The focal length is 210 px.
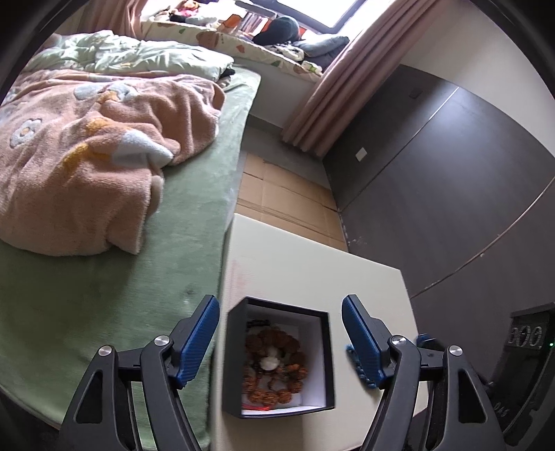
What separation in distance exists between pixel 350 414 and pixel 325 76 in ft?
5.61

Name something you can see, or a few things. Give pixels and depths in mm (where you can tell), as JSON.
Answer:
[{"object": "open black box", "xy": [328, 361], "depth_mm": 204}, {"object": "bed", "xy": [121, 295], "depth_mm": 180}, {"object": "brown bead bracelet", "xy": [274, 364]}, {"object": "dark wall panel", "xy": [451, 208], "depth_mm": 673}, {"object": "pink blanket", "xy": [97, 153]}, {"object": "blue bead string", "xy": [359, 369]}]

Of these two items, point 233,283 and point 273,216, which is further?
point 273,216

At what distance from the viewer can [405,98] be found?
991 mm

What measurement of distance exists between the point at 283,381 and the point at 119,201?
0.26m

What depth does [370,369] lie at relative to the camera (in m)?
0.07

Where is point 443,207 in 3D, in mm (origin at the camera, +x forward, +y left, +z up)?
(713, -707, 143)

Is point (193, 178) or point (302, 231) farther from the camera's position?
point (302, 231)

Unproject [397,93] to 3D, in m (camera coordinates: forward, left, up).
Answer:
(1.065, -0.836, 1.045)

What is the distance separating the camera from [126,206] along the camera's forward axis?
6.97 inches

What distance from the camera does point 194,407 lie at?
0.504 ft

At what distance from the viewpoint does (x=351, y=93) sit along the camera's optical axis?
1.23 metres

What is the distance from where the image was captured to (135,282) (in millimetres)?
196

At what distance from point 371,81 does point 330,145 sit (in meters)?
0.67

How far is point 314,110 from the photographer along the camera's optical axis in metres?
1.35

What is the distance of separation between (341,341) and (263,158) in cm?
130.9

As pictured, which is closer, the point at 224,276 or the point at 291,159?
the point at 224,276

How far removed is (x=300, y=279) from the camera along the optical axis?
324 mm
